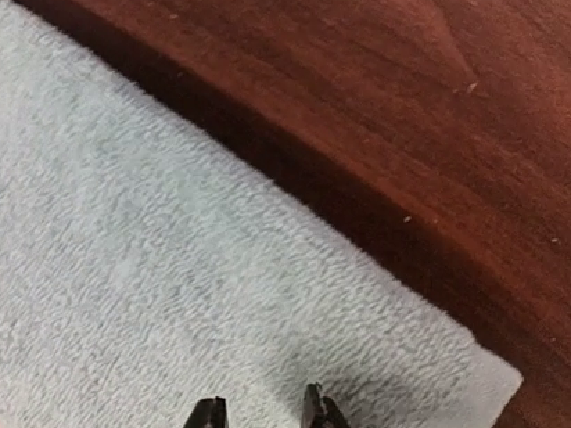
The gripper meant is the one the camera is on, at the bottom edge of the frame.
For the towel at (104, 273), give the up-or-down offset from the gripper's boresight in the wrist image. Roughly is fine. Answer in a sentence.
The towel at (104, 273) is 1cm up.
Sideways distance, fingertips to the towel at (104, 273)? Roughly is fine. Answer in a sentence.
My estimate is 4cm to the left.
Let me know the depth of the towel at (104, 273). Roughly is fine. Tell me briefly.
Looks like 13cm.
